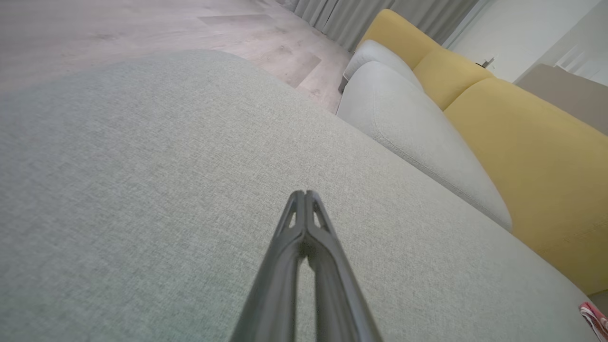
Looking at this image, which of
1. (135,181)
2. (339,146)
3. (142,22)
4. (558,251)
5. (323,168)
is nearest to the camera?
(135,181)

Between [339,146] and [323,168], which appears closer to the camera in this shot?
[323,168]

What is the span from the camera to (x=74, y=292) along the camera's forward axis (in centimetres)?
10.4

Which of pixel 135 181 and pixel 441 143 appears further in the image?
pixel 441 143

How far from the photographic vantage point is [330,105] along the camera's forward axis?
1.464 meters

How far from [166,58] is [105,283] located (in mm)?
275

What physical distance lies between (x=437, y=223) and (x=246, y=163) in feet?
0.823

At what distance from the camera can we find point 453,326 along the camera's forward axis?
0.644ft

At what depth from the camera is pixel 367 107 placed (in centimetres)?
73.1

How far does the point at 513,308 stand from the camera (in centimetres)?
25.5

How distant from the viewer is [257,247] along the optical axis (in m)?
0.160

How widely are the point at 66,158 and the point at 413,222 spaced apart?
312 mm

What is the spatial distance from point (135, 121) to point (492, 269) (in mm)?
421

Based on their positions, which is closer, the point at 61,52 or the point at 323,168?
the point at 323,168

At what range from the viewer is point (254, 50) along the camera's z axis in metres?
1.424

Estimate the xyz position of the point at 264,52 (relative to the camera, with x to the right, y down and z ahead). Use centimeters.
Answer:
(-25.2, -83.9, 149.7)

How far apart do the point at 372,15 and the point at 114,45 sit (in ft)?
10.149

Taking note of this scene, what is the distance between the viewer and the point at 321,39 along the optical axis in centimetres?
276.9

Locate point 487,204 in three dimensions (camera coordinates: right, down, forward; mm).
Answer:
(510, 65, 630)

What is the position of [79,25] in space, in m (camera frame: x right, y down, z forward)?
(-0.802, -0.559, 0.776)

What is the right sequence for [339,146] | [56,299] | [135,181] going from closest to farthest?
[56,299] < [135,181] < [339,146]

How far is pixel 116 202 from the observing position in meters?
0.136

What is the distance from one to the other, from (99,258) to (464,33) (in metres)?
3.480
